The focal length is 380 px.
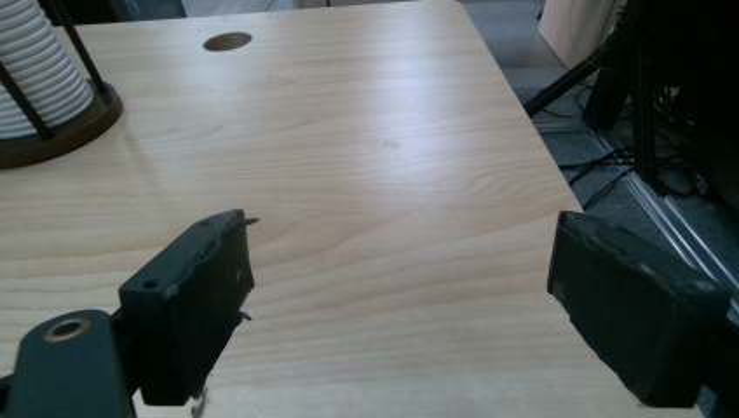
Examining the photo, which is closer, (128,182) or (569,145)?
(128,182)

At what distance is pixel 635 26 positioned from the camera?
1.079 meters

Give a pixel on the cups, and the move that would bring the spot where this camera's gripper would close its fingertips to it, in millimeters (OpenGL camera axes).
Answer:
[35,68], offset (-221, 96, -128)

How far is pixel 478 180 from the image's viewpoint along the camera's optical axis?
0.705 feet

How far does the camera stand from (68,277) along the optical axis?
18.1 centimetres

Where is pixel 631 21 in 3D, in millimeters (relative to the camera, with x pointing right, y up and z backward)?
(756, 537, -1079)

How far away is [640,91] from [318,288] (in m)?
1.312

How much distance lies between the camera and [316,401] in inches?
5.35

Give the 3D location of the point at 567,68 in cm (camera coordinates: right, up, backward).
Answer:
(88.8, 62.5, -168.2)

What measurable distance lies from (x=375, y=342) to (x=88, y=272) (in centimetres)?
14.4

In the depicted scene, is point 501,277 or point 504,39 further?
point 504,39

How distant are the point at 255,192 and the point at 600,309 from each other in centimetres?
18.3

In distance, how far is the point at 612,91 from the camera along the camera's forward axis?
124.4cm

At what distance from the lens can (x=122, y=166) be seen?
0.243m

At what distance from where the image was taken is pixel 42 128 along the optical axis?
24.5cm

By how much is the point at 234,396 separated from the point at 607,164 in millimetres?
1350

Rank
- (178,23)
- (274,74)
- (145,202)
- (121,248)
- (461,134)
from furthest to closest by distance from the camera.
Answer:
(178,23), (274,74), (461,134), (145,202), (121,248)

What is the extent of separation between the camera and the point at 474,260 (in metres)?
0.176
